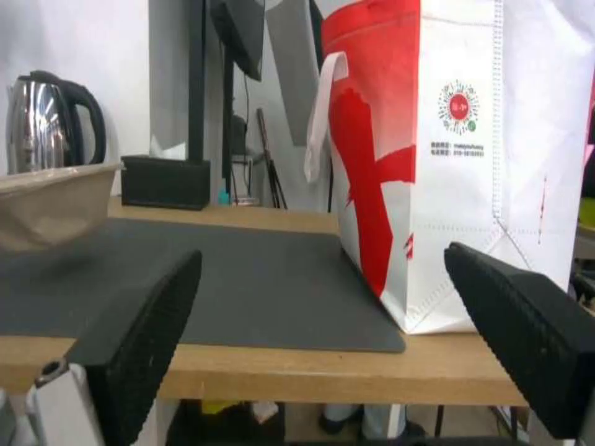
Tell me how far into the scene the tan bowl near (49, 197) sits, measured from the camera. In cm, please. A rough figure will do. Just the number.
33
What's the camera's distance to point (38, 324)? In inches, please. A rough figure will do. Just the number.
11
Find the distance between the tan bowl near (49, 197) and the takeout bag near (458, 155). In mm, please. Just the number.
450
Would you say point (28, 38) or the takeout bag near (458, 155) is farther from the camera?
point (28, 38)
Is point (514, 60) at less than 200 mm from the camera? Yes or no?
no
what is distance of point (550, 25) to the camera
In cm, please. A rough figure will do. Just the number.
31
